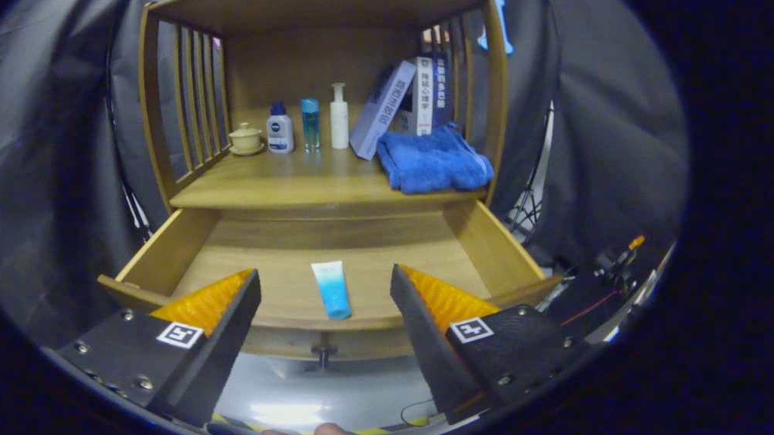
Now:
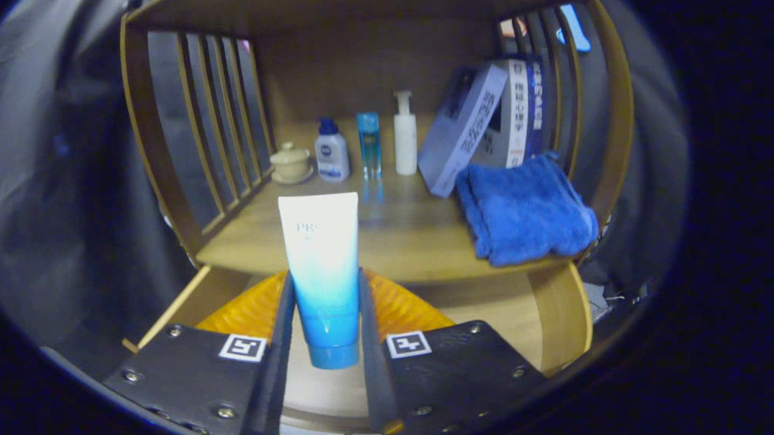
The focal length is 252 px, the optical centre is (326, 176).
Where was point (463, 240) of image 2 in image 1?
[382, 181]
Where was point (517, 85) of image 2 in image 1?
[423, 75]
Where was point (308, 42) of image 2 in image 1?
[268, 44]
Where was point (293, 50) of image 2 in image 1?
[256, 49]
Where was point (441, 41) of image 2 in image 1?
[370, 47]
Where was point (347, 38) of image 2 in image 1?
[299, 42]
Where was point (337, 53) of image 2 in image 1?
[289, 53]
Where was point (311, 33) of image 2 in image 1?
[271, 37]
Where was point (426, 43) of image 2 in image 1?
[359, 48]
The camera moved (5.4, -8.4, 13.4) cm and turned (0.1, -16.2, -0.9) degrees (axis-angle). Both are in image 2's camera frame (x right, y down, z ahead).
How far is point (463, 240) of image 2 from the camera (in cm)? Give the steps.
Same point in image 1: (382, 181)
Lens distortion: too large to triangulate
Depth by eye ≈ 27.4 cm
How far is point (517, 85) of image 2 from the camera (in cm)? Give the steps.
Same point in image 1: (423, 75)
Lens distortion: too large to triangulate
Depth by eye ≈ 26.4 cm
